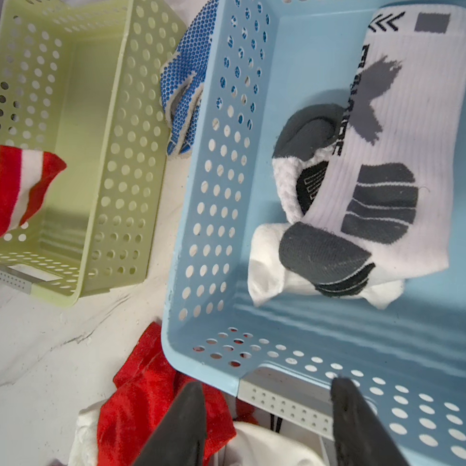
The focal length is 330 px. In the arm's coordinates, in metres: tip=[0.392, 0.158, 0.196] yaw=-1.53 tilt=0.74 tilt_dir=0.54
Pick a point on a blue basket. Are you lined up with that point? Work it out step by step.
Blue basket: pixel (208, 181)
Spot straight below the gripper: (359, 320)
Gap right in the picture ≈ -0.095 m
Gap up in the picture ≈ 0.097 m
Picture right, in the arm's axes = (cos(yaw), sin(yaw)) = (cos(-1.53), sin(-1.53)) = (0.041, -0.999)
Picture up, in the arm's axes = (-sin(yaw), cos(yaw)) = (0.999, 0.041)
Move = gap right × picture right + gap up × picture up = -0.095 × (0.041, -0.999) + 0.097 × (0.999, 0.041) = (0.093, 0.099) m
Target = tip + move = (0.392, 0.158) + (0.093, 0.099) = (0.485, 0.257) m
Length of the move = √(0.093² + 0.099²) = 0.136 m
Lined up (within 0.02 m)? 0.136 ≥ 0.02, so no
